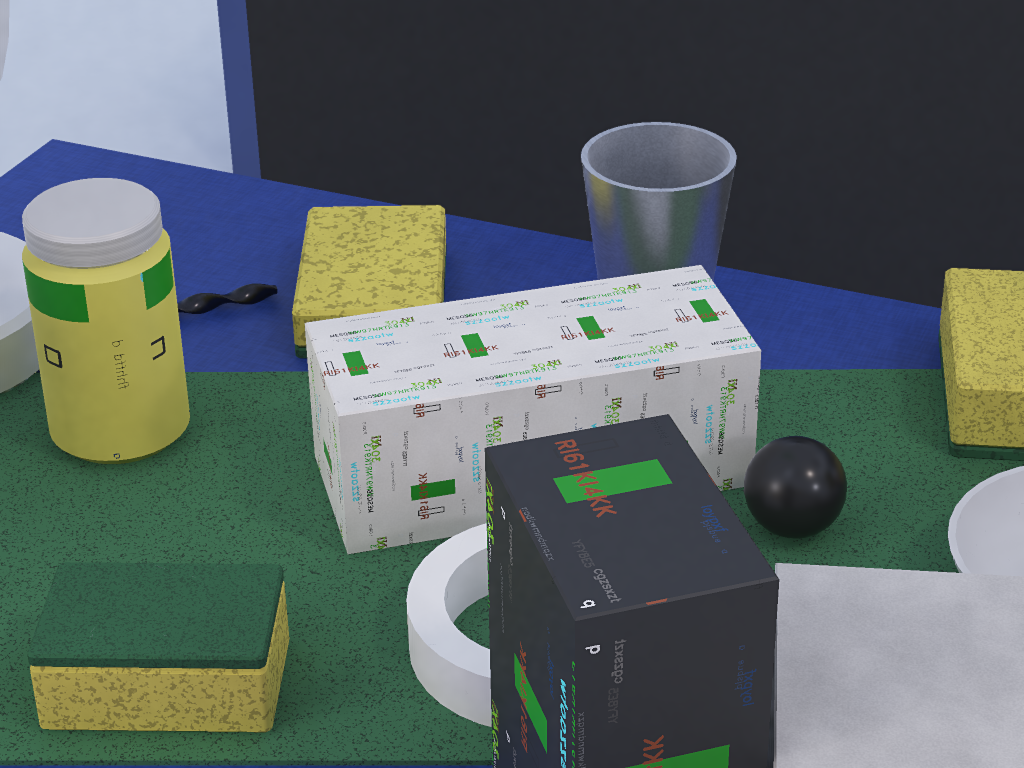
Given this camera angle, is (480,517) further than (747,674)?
Yes

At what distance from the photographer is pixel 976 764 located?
66.6cm

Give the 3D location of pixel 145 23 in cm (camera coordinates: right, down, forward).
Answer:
(-62.5, -61.5, 362.4)

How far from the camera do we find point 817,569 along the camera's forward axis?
0.75m

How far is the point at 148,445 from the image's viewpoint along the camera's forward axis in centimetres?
93.9

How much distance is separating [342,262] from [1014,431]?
0.34 metres

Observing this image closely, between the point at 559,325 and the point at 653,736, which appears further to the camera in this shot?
the point at 559,325

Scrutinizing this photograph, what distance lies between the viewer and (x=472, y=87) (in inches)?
54.93

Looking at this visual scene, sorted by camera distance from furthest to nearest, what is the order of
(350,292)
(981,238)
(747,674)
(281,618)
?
(981,238)
(350,292)
(281,618)
(747,674)

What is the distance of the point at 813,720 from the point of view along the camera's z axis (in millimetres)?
684

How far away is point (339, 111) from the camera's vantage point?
144.8 cm

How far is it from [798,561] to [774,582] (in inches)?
9.97

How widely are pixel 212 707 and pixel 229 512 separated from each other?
0.468 feet

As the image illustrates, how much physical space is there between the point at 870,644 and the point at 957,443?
241 mm

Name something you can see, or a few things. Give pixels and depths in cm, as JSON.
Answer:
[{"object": "box", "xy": [515, 383], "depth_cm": 86.6}, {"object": "sponge", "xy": [368, 263], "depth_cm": 104.7}]

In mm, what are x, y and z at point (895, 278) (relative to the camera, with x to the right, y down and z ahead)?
(242, -67, 1342)

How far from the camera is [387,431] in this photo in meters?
0.86

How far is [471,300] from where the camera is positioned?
0.92 meters
